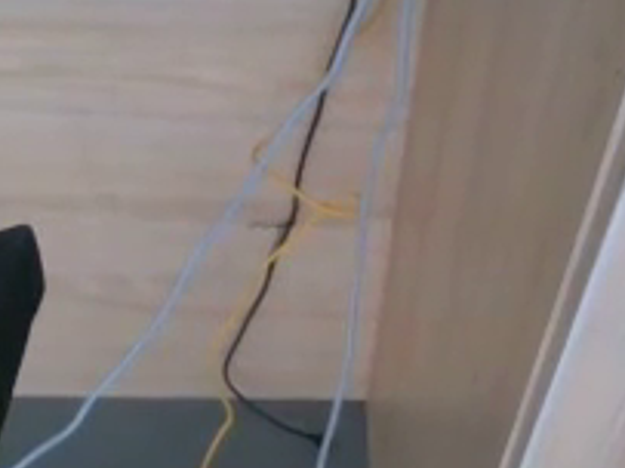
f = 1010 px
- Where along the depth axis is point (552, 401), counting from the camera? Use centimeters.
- 46 centimeters
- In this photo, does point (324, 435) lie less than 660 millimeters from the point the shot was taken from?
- no
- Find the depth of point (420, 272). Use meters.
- 0.82 meters
